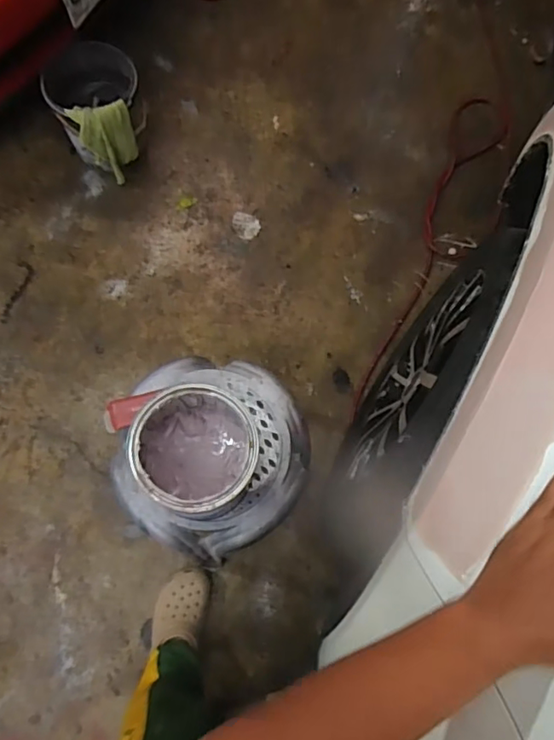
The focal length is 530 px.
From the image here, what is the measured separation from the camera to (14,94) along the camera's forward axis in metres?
1.43

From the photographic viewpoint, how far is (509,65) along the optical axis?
69.32 inches

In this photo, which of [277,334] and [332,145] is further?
[332,145]

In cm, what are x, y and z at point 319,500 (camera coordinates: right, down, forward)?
(10.1, 31.4, 127.9)

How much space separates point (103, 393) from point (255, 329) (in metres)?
0.42

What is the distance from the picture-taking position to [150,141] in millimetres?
1545

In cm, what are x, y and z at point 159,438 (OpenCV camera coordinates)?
(-17.9, 10.5, 81.6)

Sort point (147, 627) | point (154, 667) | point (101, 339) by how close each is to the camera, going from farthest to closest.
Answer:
point (101, 339), point (147, 627), point (154, 667)

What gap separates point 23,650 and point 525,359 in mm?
1227

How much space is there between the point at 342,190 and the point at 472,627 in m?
1.39

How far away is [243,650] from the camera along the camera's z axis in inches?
47.65

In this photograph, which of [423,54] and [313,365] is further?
[423,54]

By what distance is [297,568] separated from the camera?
1261 millimetres

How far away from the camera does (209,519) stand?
2.799 ft

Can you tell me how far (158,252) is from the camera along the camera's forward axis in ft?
4.84

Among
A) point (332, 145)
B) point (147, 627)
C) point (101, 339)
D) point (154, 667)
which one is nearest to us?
point (154, 667)

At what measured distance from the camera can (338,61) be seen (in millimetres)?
1709

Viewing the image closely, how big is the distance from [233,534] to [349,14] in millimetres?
1725

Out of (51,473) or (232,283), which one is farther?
(232,283)

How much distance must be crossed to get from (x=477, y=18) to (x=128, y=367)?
1.66 m

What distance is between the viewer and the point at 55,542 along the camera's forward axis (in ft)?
4.10

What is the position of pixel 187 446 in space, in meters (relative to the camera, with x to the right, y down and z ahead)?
(-0.140, 0.119, 0.833)

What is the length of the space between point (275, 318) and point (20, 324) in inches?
25.88
